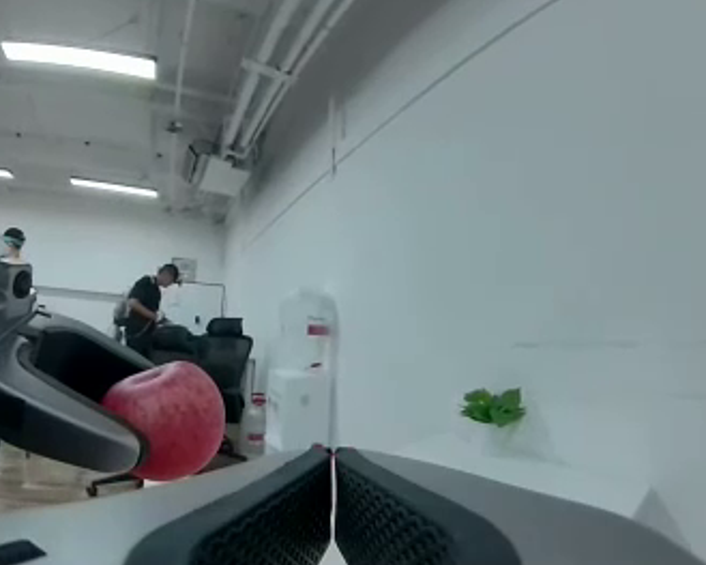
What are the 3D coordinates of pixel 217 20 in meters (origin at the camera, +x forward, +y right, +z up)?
(2.067, -1.081, 2.115)

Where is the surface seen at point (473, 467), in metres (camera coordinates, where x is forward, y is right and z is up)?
(0.710, 0.296, -0.454)

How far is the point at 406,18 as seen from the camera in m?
1.456

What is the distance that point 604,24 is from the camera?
63.4 cm

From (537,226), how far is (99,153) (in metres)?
4.806

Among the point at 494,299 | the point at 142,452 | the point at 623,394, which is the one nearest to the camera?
the point at 142,452

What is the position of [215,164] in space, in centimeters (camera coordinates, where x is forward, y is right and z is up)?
(305.4, -140.5, 121.2)

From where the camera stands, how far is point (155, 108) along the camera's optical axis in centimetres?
276.6

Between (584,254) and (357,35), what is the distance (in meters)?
2.118

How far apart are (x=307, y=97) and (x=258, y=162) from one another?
132.7 cm

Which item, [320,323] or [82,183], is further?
[82,183]

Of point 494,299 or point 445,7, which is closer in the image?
point 494,299

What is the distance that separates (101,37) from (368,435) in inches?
140.90

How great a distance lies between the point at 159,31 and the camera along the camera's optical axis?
2027 mm

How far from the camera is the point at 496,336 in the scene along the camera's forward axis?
36.00 inches

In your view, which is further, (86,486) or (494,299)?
(86,486)

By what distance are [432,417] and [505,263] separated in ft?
1.917

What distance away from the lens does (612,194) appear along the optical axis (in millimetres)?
657

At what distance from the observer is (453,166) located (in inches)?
44.33

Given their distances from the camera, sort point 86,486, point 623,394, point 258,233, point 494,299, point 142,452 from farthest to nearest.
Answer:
point 258,233, point 86,486, point 494,299, point 623,394, point 142,452

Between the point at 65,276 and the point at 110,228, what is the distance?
956mm

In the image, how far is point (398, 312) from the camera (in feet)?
4.302

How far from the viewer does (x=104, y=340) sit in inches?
7.90
